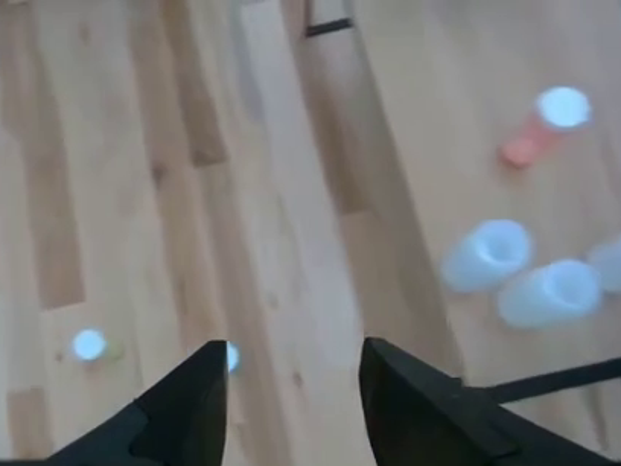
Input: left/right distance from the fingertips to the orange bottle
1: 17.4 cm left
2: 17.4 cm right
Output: 2
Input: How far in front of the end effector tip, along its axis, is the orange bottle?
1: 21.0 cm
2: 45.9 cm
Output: 1
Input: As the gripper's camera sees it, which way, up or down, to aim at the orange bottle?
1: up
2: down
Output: 1
